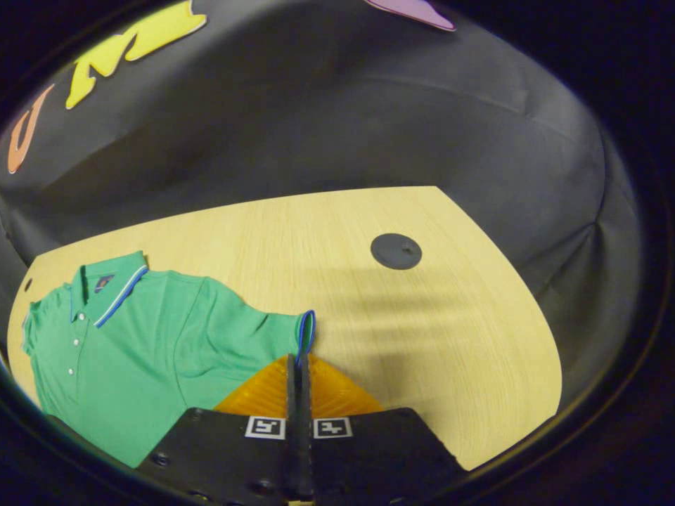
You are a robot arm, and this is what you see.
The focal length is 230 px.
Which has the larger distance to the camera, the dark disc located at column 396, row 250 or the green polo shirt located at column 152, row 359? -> the dark disc
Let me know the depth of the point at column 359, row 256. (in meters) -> about 0.227 meters
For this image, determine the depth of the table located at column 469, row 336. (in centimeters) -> about 15.4 centimeters
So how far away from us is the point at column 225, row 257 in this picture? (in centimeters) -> about 22.3 centimeters
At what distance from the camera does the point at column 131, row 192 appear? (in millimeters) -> about 260 millimeters
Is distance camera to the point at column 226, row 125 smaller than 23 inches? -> yes
